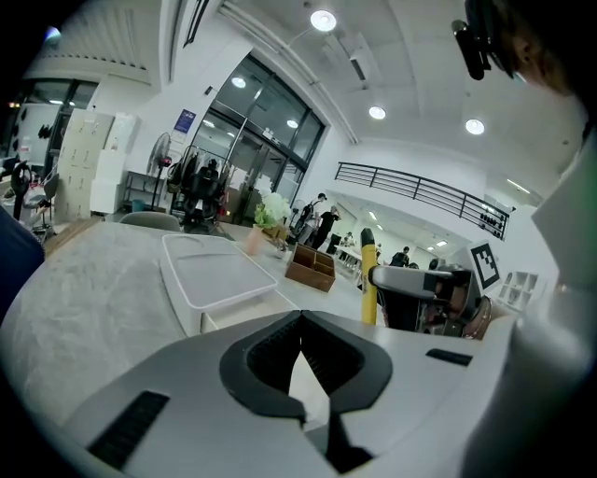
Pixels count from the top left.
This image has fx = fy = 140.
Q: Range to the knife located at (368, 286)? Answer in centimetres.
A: 16.5
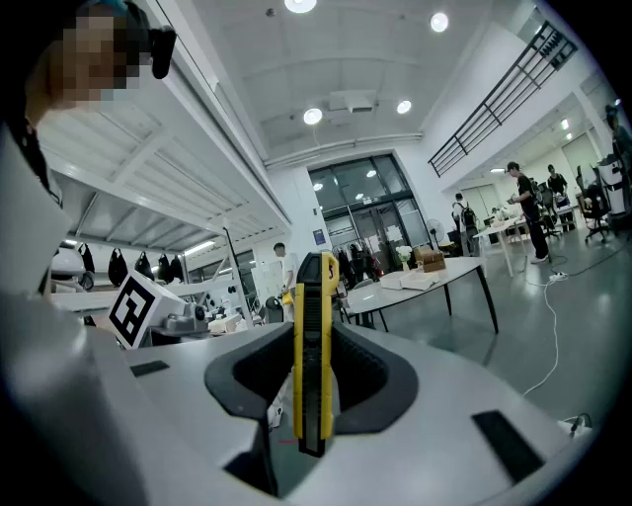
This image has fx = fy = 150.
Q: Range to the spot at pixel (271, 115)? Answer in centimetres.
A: 341.4
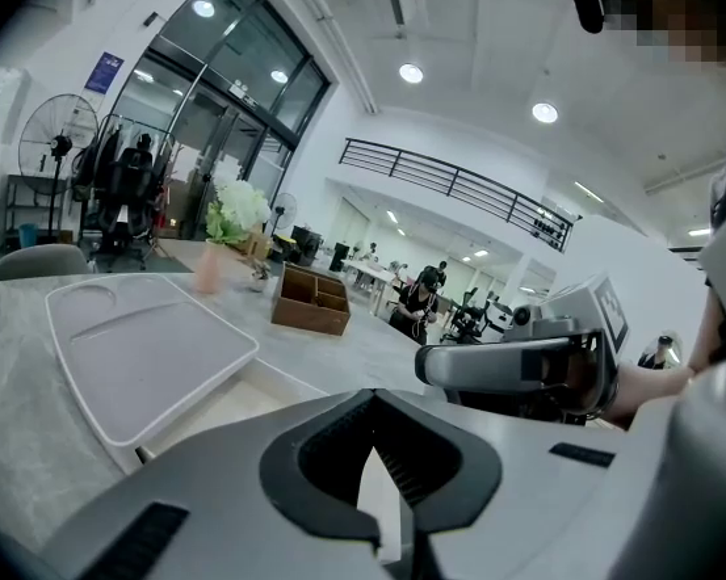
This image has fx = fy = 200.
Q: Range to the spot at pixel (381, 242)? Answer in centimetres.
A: 638.4
